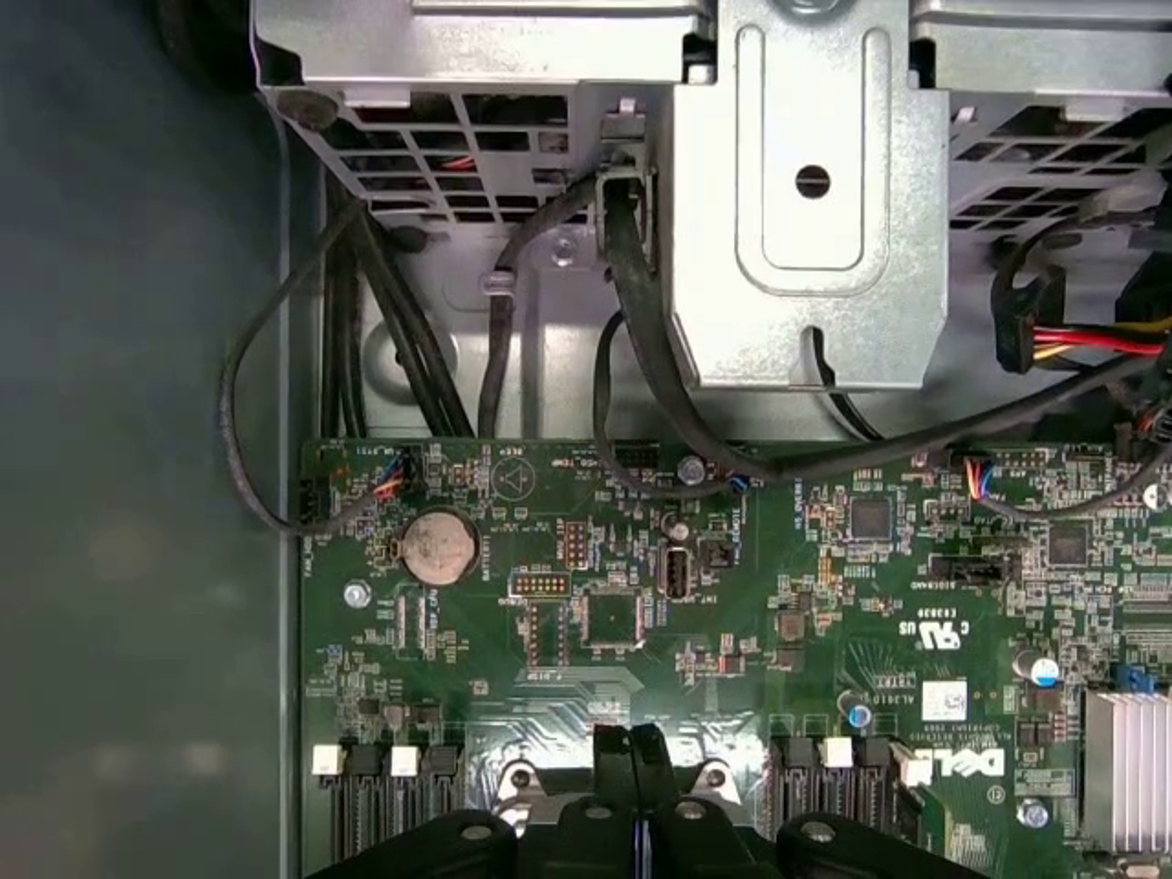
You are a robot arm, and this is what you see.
- the round coin battery how wide
Give it in centimeters.
- It's about 2.2 cm across.
- From where this photo was taken, how far away is the round coin battery (centimeters)?
- It's roughly 19.9 cm from the lens.
